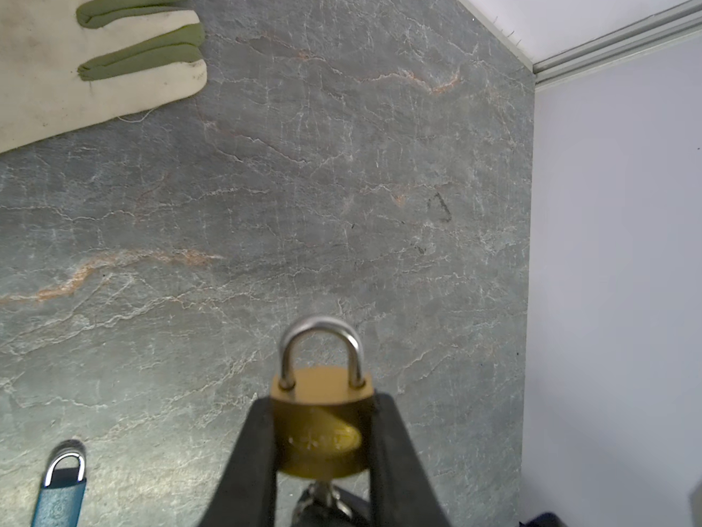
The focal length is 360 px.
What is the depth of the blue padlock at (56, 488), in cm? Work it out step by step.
Physical size ≈ 2.5 cm
Opposite edges: (41, 485), (83, 496)
Size in pixels = sqrt((83 - 41)^2 + (496 - 485)^2) = 43 px
Depth = focal length * physical size / size in pixels = 360 * 2.5 / 43 = 20.9 cm
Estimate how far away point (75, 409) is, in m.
0.234
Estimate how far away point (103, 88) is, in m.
0.250
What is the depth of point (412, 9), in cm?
46.1
